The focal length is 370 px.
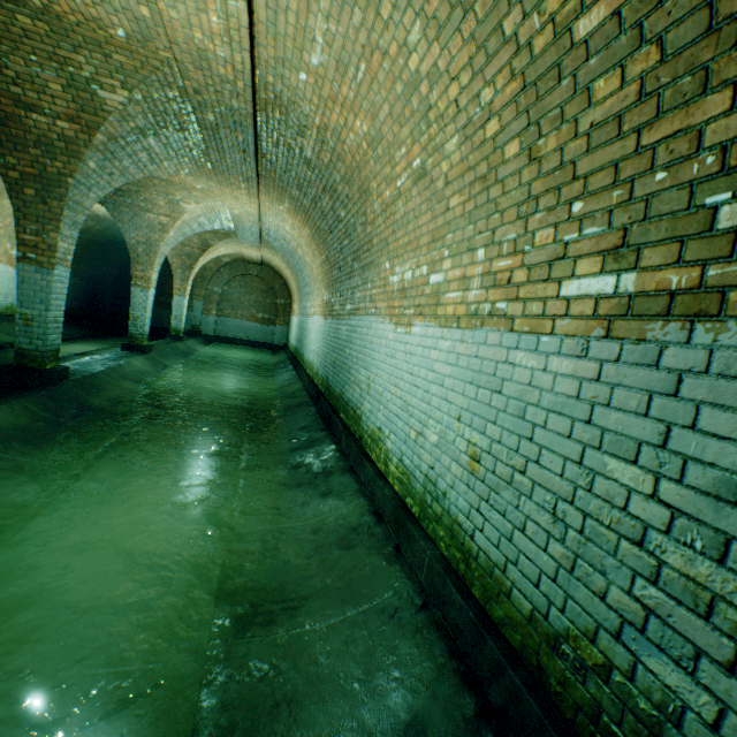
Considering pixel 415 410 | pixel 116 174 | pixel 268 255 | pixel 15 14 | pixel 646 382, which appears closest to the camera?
pixel 646 382

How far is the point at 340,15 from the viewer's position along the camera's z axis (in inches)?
115

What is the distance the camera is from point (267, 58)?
3910 mm

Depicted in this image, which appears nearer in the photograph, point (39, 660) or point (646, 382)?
point (646, 382)

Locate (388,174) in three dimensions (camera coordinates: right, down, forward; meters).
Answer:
(0.21, -2.03, 3.85)

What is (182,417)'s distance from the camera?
272 inches

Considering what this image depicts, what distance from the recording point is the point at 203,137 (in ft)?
19.2

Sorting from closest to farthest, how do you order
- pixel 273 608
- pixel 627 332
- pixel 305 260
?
pixel 627 332 → pixel 273 608 → pixel 305 260

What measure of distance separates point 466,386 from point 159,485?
376cm

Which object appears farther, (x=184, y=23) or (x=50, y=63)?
(x=50, y=63)

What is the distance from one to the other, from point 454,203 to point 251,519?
11.2 ft

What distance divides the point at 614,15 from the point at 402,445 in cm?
301

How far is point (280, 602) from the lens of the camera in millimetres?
2613

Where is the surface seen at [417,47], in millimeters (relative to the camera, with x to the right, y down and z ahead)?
(343, -2249, 2584)

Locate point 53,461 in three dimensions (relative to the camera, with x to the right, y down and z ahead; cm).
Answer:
(-353, 104, 412)

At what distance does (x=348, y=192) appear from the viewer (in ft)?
17.0

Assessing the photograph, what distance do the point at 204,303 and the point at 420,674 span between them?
67.9 feet

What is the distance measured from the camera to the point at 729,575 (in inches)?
42.6

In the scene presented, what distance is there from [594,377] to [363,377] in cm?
362

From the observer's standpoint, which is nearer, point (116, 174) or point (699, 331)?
point (699, 331)

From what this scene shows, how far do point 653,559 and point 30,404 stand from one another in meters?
6.74

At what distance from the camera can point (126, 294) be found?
62.6 feet

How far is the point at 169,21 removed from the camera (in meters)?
3.52
